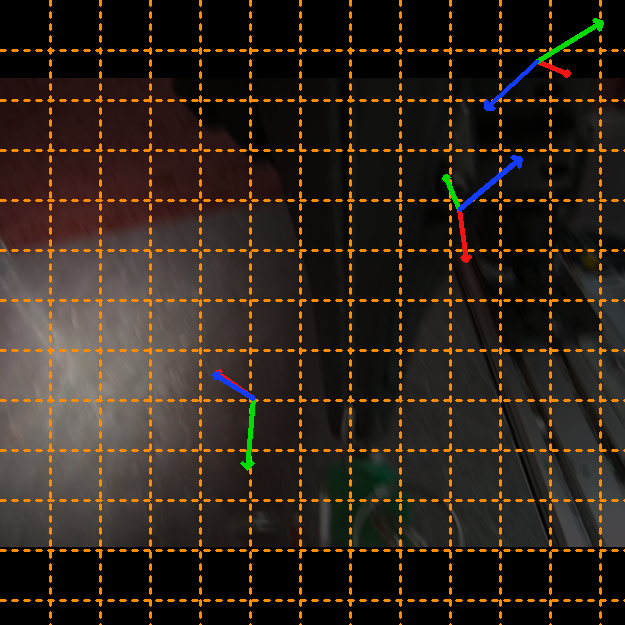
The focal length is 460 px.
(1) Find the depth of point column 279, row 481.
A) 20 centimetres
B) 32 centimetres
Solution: B)
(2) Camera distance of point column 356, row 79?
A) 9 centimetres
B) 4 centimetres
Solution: A)
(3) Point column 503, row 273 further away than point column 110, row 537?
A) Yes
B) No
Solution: A)
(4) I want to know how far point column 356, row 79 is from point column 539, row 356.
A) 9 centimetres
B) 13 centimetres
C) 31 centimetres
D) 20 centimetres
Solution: C)
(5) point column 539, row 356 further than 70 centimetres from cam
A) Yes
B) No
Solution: B)
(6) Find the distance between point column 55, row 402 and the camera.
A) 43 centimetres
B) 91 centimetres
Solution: A)
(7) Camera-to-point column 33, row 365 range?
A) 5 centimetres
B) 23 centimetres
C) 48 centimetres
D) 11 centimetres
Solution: C)
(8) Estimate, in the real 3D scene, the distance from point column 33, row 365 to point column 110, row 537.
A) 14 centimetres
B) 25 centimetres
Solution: B)
